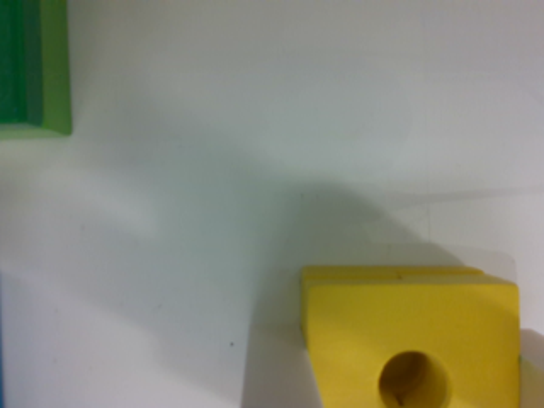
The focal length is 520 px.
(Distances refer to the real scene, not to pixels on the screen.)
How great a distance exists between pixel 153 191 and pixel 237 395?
0.215 ft

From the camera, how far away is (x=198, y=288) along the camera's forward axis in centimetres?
15.6

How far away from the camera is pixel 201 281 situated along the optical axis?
0.510ft

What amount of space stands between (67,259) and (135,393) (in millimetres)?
45

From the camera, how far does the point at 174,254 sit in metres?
0.15

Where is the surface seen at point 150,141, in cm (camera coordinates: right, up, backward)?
(-3.6, 1.8, -15.5)

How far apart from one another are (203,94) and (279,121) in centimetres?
2.4

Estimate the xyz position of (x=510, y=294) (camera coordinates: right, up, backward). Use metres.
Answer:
(0.056, -0.022, -0.124)

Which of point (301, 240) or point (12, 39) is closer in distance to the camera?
point (12, 39)

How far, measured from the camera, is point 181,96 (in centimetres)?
15.5

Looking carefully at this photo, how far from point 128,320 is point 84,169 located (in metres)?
0.05

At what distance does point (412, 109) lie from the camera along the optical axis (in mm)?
156

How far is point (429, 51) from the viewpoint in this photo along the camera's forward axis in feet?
0.51

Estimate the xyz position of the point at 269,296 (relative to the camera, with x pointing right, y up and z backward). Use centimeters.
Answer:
(-0.1, -2.8, -15.6)

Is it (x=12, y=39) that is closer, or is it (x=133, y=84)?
(x=12, y=39)

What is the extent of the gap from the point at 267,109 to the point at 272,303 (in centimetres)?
5.8

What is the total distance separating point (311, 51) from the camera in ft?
0.51

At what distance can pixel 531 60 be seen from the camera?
15.7 centimetres

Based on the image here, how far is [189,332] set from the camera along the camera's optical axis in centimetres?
15.6

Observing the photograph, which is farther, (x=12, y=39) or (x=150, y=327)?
(x=150, y=327)

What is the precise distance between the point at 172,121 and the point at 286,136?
34 mm
